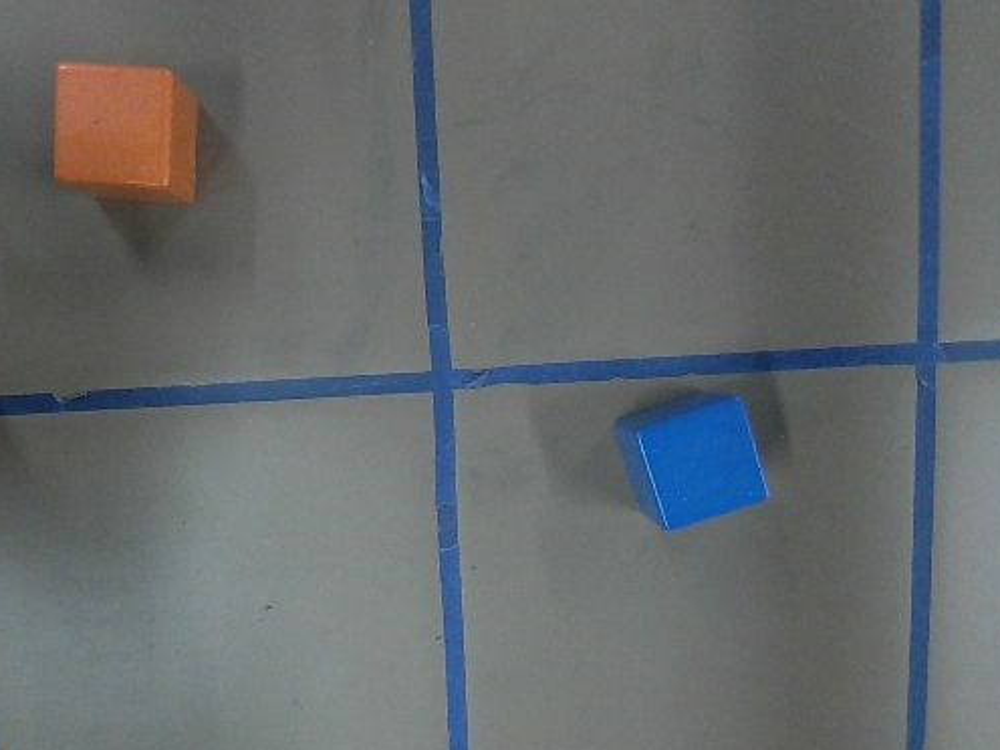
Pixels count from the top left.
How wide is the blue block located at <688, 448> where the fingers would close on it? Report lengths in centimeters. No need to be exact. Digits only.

6

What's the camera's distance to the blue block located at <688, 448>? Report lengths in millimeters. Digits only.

414

